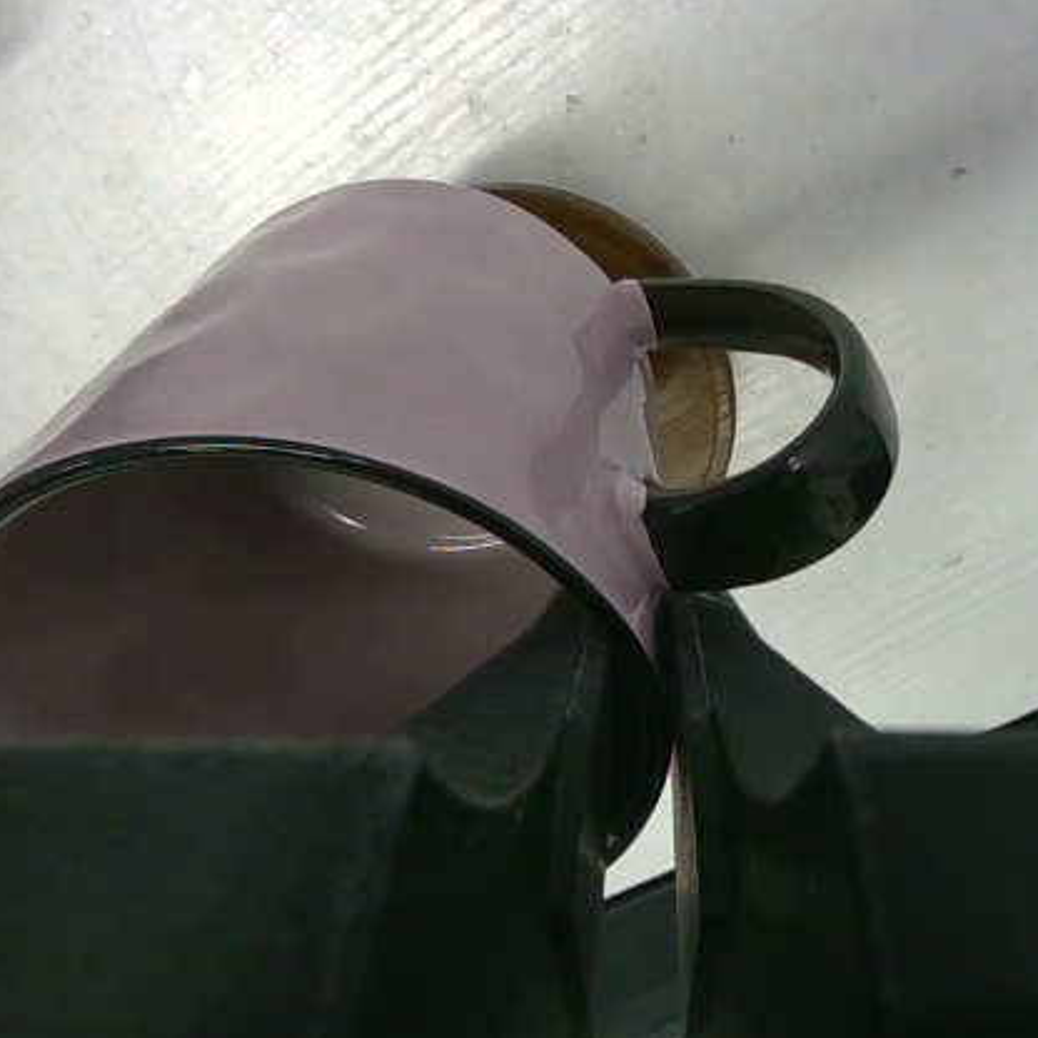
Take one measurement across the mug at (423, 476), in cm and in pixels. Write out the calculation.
True size ≈ 9.2 cm
Edges: (31, 447), (871, 511)
Size in pixels = √((871 − 31)² + (511 − 447)²) = 842 px
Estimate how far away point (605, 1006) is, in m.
0.336
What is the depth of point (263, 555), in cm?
16.8
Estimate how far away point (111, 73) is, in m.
0.223
